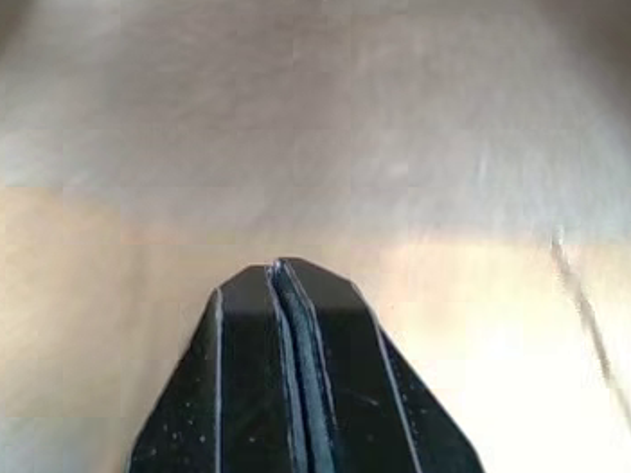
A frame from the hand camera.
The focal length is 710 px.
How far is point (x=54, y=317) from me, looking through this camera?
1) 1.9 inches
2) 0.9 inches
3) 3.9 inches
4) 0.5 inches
3) 3.9 inches
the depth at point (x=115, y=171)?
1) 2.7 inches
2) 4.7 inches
2) 4.7 inches
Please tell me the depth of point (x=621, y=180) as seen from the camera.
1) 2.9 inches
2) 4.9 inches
2) 4.9 inches
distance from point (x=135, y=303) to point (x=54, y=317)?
0.5 inches
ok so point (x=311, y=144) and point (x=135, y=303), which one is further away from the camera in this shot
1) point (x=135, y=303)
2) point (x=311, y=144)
2) point (x=311, y=144)
